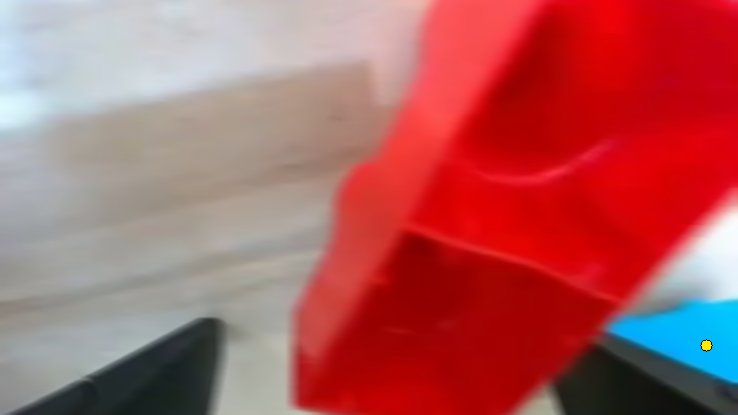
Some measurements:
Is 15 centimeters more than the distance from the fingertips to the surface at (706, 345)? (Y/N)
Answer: Y
